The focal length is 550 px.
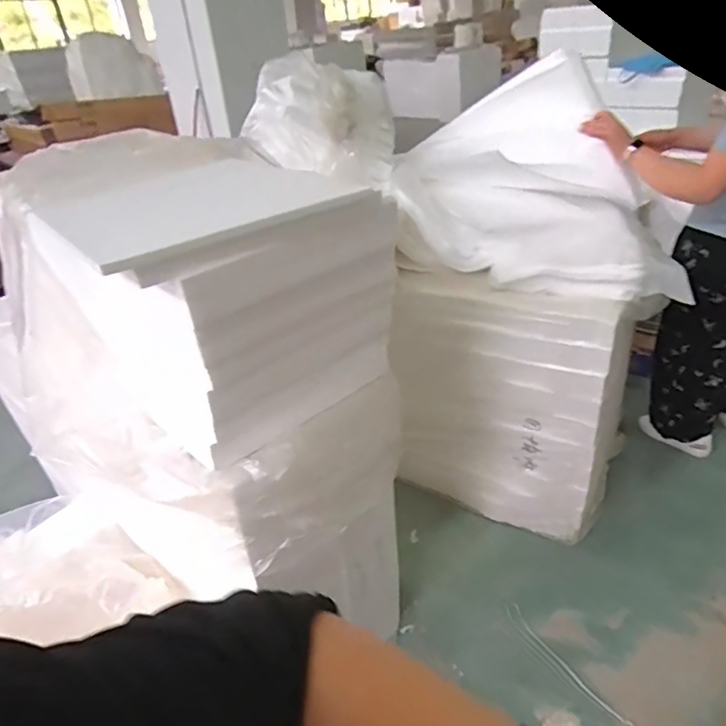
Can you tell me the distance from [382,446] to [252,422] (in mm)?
256

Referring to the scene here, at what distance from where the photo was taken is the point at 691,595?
1.536m

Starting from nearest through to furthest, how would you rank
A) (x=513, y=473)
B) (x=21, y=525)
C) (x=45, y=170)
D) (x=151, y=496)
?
1. (x=151, y=496)
2. (x=45, y=170)
3. (x=21, y=525)
4. (x=513, y=473)

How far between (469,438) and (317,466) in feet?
2.879

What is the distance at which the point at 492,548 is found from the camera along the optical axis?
178.3 cm

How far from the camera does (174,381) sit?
103.8cm

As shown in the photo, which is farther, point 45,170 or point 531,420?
point 531,420

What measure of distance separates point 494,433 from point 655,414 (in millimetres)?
780

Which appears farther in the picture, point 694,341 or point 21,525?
point 694,341

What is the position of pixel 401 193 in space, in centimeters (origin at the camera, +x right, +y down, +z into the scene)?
(10.7, -46.6, 151.2)

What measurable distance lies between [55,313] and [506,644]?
1324 millimetres

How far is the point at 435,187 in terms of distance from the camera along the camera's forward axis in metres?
1.546

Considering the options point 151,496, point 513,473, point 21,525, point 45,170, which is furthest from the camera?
point 513,473

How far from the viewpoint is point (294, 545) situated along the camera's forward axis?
37.32 inches

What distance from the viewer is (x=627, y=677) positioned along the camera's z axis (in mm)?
1377

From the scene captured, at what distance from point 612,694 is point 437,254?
1228 mm

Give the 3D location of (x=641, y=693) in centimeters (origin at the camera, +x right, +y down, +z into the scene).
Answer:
(68.0, 80.8, 134.3)

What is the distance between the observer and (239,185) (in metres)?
1.049

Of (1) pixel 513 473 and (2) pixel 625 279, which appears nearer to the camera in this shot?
(2) pixel 625 279

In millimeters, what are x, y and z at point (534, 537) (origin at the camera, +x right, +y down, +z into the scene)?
(552, 561, 1768)

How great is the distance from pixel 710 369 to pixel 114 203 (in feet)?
5.956

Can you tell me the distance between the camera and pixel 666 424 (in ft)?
6.614

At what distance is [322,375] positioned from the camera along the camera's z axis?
37.77 inches
